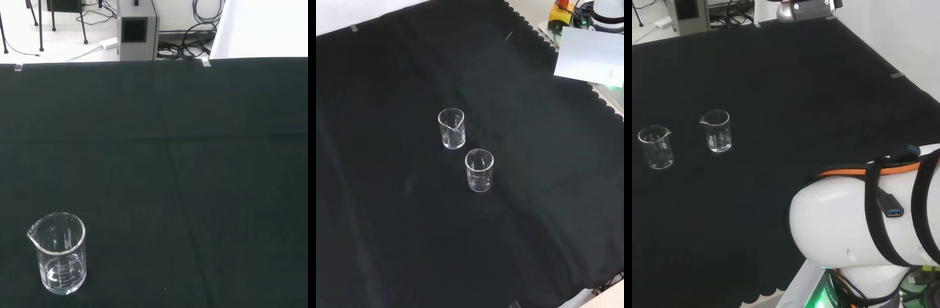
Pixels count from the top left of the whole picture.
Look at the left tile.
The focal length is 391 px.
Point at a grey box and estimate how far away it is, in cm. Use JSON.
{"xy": [137, 29], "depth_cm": 229.6}
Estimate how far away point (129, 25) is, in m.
2.281
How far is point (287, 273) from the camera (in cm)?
56.9
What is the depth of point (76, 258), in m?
0.499
